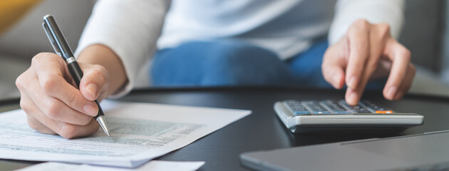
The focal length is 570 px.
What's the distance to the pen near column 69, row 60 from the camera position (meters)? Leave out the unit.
0.566
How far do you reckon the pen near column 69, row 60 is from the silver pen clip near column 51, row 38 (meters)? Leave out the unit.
0.049
